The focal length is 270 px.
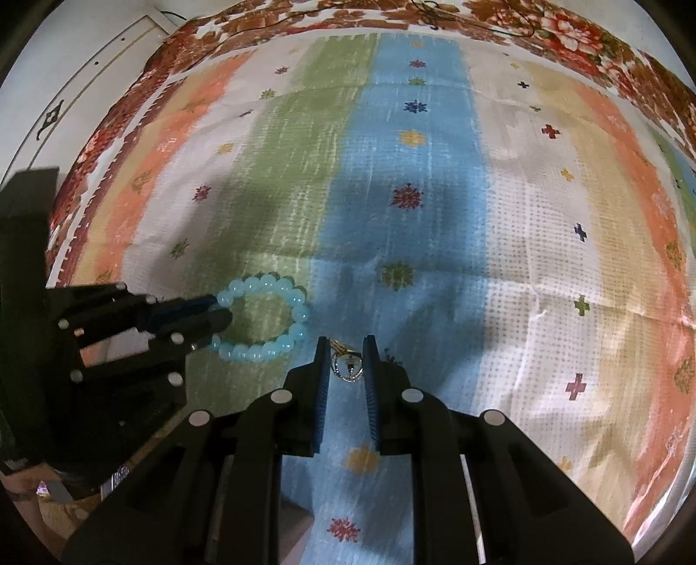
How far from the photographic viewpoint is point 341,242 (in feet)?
0.594

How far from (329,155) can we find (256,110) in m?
0.139

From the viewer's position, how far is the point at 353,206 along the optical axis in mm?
188

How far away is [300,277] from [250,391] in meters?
0.085

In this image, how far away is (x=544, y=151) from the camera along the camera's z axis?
17.5 cm

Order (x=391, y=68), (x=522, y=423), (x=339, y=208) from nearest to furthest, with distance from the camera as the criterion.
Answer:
(x=522, y=423) → (x=339, y=208) → (x=391, y=68)

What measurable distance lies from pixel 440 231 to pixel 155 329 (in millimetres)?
192

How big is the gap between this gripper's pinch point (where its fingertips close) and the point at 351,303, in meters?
0.044

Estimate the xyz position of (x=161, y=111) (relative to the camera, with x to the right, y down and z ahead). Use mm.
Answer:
(-349, -317, 329)

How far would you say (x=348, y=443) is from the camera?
0.460ft

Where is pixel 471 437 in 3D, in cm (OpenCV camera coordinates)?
(3.7, 4.7, 6.4)

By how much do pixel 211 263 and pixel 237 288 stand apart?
0.039m

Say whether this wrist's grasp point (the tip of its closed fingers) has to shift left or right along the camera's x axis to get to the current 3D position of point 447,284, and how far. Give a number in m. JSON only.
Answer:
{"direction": "right", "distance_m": 0.061}

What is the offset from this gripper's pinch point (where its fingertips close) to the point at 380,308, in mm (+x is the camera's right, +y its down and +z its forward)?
(19, -20, 34)

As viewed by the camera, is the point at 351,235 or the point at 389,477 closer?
the point at 389,477

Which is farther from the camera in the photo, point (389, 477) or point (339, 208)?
point (339, 208)

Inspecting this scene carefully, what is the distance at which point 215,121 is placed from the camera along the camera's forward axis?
0.867ft

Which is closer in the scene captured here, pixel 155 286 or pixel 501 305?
pixel 501 305

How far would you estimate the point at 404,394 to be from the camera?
0.078m

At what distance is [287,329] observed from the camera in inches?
6.66

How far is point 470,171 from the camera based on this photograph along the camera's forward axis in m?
0.180

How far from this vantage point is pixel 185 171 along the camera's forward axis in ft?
0.789

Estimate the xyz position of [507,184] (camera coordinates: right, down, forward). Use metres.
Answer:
(0.124, -0.076, 0.171)

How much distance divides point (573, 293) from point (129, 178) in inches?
20.55

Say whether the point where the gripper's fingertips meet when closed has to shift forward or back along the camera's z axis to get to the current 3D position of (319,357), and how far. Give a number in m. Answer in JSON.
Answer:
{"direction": "back", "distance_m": 0.025}

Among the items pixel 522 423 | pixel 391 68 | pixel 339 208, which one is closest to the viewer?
pixel 522 423

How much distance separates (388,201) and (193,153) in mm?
239
